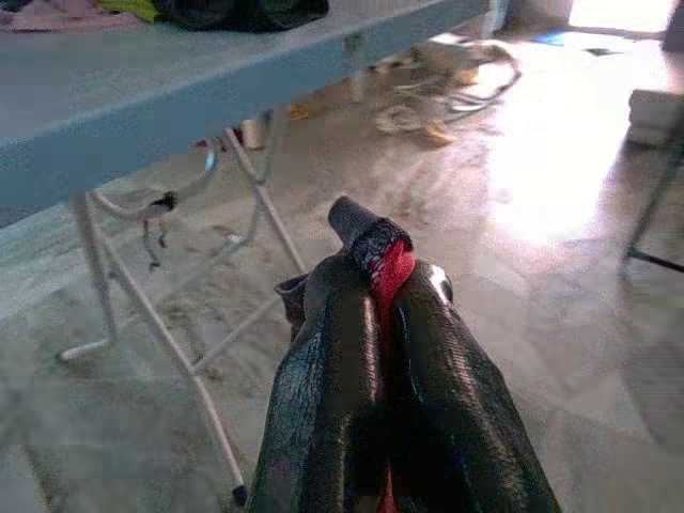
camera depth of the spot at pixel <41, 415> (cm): 87.3
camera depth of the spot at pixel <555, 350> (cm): 94.9
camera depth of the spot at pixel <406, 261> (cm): 7.9
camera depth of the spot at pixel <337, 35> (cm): 37.1
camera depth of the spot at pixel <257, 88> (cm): 31.4
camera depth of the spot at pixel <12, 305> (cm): 109.5
